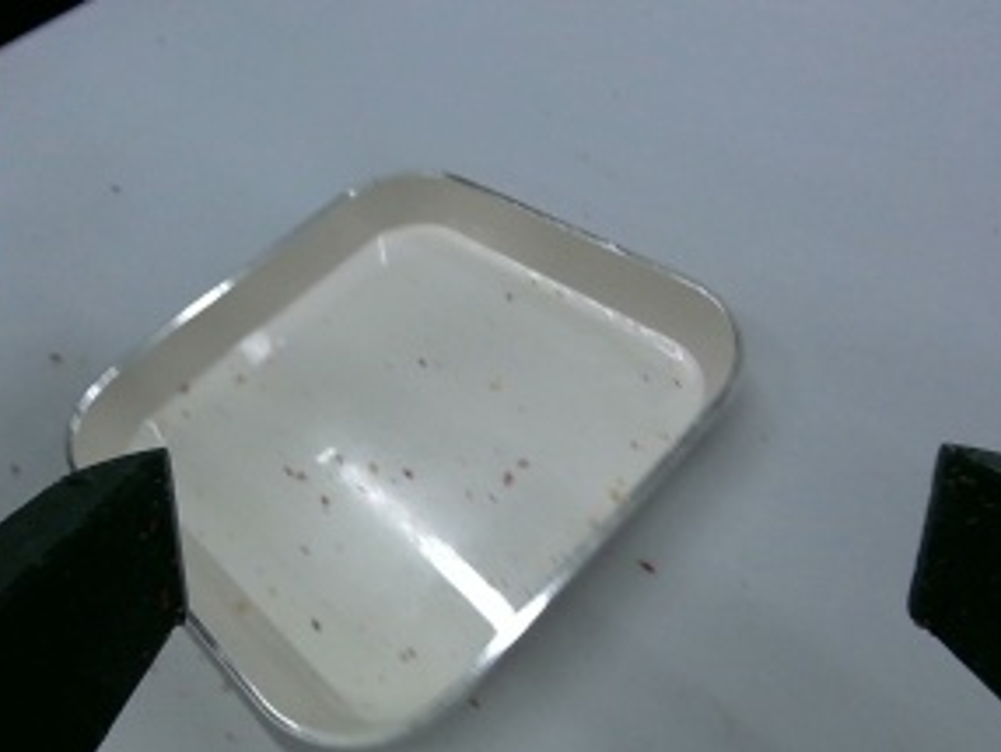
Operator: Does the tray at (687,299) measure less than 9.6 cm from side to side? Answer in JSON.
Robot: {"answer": false}
